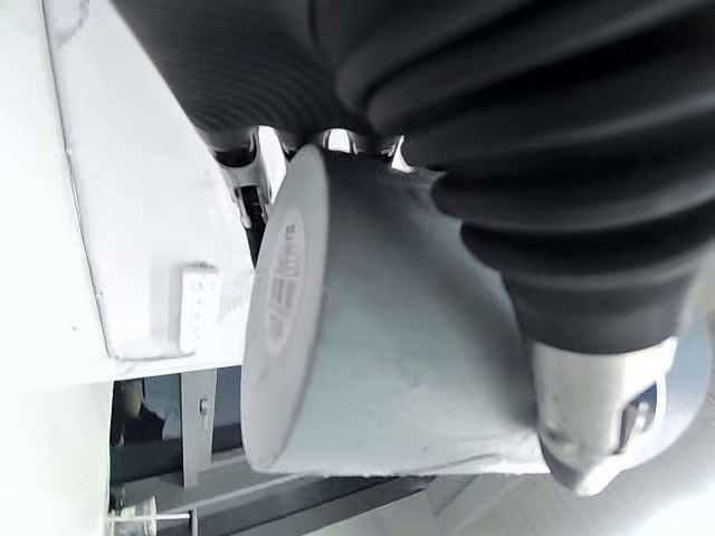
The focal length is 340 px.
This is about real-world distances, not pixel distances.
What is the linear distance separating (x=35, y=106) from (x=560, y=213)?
2.068 ft

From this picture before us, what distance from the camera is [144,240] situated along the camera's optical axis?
0.60 m

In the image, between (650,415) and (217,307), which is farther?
(217,307)

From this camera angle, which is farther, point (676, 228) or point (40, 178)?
point (40, 178)

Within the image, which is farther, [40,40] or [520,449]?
[40,40]

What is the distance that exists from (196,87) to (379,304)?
2.49 inches

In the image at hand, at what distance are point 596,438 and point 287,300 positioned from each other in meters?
0.08

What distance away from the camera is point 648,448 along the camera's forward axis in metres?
0.08

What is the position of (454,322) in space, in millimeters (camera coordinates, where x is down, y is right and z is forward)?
(11, 20, 78)

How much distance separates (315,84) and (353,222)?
0.03m

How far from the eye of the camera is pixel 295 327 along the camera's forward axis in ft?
0.26

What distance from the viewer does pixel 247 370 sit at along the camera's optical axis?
0.338 ft

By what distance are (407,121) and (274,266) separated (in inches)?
2.29

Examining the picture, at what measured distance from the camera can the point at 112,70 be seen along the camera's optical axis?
44.3 centimetres

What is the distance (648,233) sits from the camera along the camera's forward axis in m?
0.05

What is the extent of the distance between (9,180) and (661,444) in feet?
1.84

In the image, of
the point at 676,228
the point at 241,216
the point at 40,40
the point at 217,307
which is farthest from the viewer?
the point at 217,307

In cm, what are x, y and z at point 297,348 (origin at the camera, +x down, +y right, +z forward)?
(1.7, -1.6, 7.6)

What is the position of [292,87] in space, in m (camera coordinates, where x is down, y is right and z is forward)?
(-0.042, -0.017, 0.075)

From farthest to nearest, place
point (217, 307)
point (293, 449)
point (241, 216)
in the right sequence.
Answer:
point (217, 307), point (241, 216), point (293, 449)

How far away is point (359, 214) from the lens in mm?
77

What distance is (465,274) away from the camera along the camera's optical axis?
0.260 ft

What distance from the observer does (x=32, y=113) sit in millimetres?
427
